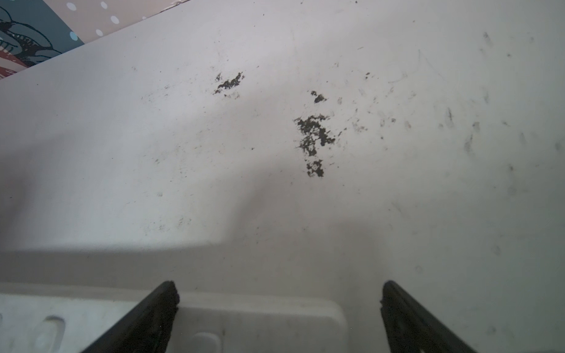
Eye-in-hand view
Question: Find the distance between the surface at [127, 191] and the surface at [243, 158]. Tell me briefly.
Answer: About 0.096 m apart.

Question: From this vantage point, how far off is the surface at [243, 158]? Tell me briefly.
Answer: Estimated at 0.153 m.

Question: Has the surface at [85, 199] got more than 0.13 m of space between it and the camera? Answer yes or no.
Answer: Yes

Question: So how far away from us is the surface at [92, 332] in this picture? Tell me briefly.
Answer: 0.099 m, roughly.

